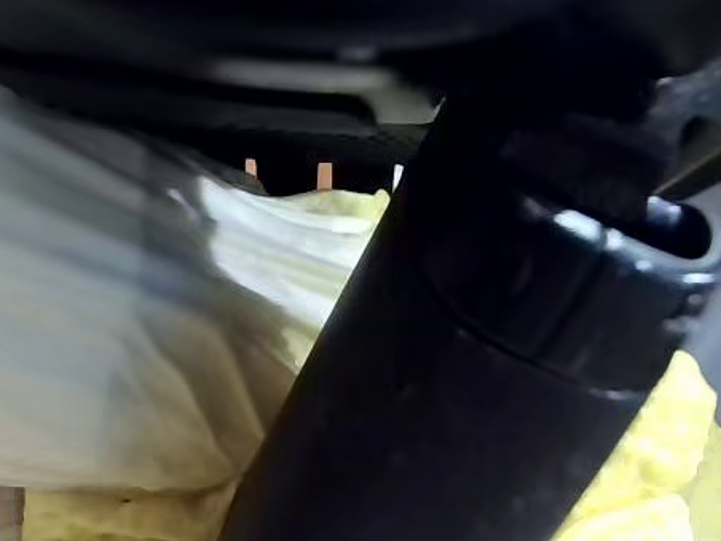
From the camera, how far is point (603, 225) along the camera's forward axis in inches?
1.97

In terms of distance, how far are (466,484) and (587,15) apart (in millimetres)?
48

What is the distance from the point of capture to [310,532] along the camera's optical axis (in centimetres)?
5.6

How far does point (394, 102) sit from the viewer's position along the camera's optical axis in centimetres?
5.6

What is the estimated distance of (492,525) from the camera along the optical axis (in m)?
0.055

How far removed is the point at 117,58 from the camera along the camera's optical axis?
50mm

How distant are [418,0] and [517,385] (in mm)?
38

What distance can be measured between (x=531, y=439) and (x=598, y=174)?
0.029m

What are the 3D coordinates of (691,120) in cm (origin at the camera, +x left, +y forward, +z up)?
(-3.7, 5.7, 1.7)

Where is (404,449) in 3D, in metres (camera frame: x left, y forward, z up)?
(-0.005, 0.053, -0.020)

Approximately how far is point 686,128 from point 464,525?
51 mm

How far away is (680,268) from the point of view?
0.050 metres

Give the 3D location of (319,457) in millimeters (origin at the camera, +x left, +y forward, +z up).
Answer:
(5, 56, -22)

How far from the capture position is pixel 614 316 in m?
0.049

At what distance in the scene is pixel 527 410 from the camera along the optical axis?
0.169 ft

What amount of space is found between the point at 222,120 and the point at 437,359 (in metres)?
0.045

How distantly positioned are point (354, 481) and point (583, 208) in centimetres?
3.9

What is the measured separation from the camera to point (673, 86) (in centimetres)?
5.4
